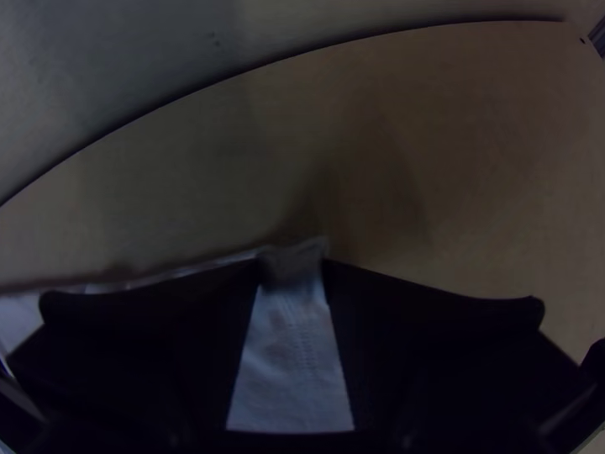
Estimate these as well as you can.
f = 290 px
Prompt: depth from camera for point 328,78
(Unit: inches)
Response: Roughly 4.8 in.

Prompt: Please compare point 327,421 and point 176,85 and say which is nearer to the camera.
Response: Point 327,421 is closest.

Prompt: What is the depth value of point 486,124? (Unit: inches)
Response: I'd say 4.5 in.

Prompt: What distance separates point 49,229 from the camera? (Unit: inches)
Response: Roughly 5.1 in from the viewpoint.

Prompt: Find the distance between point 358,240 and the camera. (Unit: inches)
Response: The camera is 4.6 in from point 358,240.

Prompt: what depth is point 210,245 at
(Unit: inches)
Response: 4.7 in, roughly.

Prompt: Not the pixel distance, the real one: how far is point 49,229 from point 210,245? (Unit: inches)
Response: approx 4.6 in

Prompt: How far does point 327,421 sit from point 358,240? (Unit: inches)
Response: Best guess: 3.3 in.

